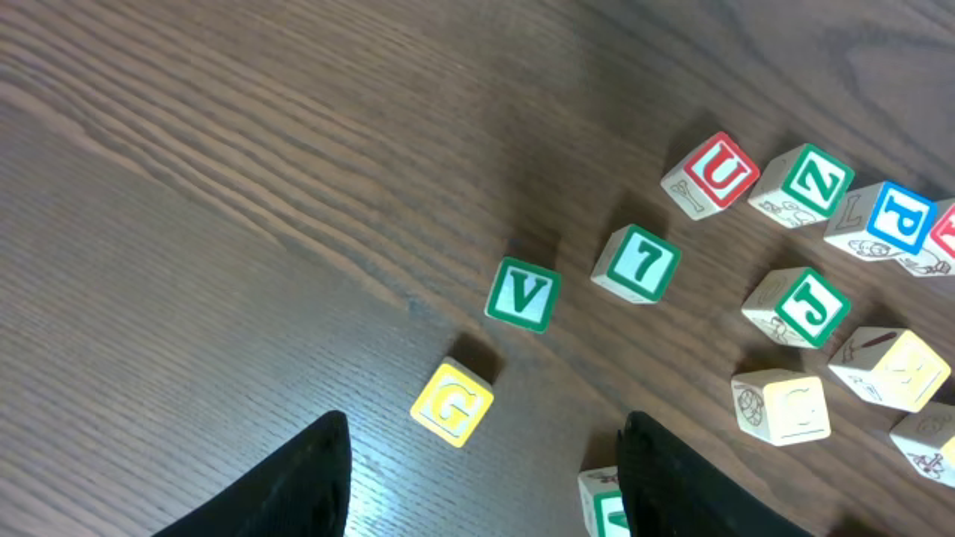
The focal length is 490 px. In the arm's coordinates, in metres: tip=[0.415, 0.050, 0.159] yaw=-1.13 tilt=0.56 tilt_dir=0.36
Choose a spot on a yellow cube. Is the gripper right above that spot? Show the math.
Yellow cube: pixel (455, 400)
Where the gripper would land: (463, 369)
Gap right in the image: about -0.003 m
Gap up in the image: about -0.014 m
Image right, in the arm's axes = (cos(yaw), sin(yaw)) = (cos(-1.13), sin(-1.13)) = (0.427, -0.904)
Image up, in the arm's axes = (-sin(yaw), cos(yaw)) = (0.904, 0.427)
Move = gap right * image right + gap up * image up = -0.003 * (0.427, -0.904) + (-0.014) * (0.904, 0.427) = (-0.014, -0.003) m
New position = tip + move = (0.415, 0.050) + (-0.014, -0.003) = (0.401, 0.047) m
Length of the move = sqrt((-0.014)^2 + (-0.003)^2) = 0.014 m
Lined up (within 0.02 m)? 0.014 < 0.02, so yes
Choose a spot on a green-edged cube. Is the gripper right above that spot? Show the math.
Green-edged cube: pixel (525, 290)
Where the gripper would land: (463, 369)
Gap right in the image: about 0.029 m
Gap up in the image: about 0.038 m
Image right, in the arm's axes = (cos(yaw), sin(yaw)) = (cos(-1.13), sin(-1.13)) = (0.427, -0.904)
Image up, in the arm's axes = (-sin(yaw), cos(yaw)) = (0.904, 0.427)
Move = gap right * image right + gap up * image up = 0.029 * (0.427, -0.904) + 0.038 * (0.904, 0.427) = (0.047, -0.010) m
New position = tip + move = (0.415, 0.050) + (0.047, -0.010) = (0.462, 0.040) m
Length of the move = sqrt(0.047^2 + (-0.010)^2) = 0.048 m
Lined up (within 0.02 m)? 0.048 >= 0.02, so no
